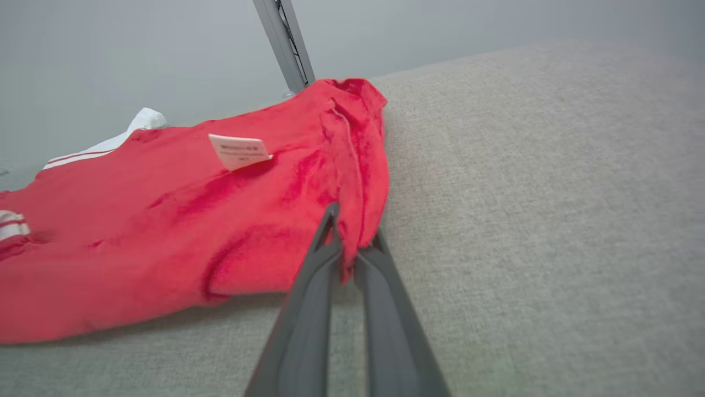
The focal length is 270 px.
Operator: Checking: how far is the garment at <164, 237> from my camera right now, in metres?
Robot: 0.156
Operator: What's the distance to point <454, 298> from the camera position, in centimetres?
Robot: 11.6
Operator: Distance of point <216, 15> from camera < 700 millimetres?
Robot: Yes
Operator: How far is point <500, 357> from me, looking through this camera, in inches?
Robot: 3.9
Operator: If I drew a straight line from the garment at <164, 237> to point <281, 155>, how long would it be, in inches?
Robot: 3.4
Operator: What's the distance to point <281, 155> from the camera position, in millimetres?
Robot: 184
